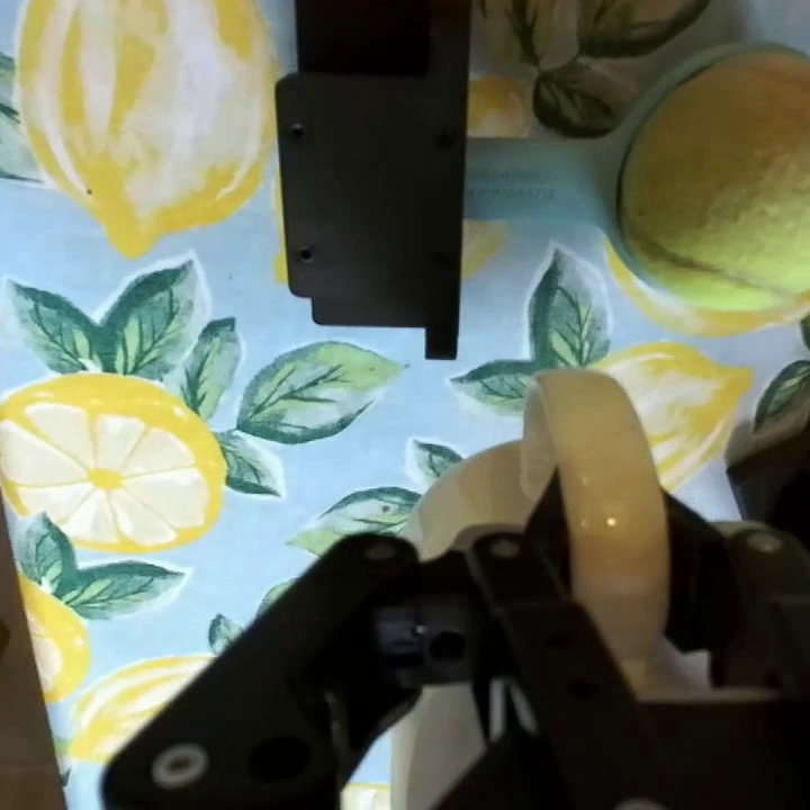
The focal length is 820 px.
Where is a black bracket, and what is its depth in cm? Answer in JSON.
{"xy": [374, 203], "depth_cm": 20.9}
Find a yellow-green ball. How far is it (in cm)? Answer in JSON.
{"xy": [750, 181], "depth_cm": 19.8}
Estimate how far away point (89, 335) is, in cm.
26.8
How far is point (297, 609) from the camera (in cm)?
11.1
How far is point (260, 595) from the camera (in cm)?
33.1
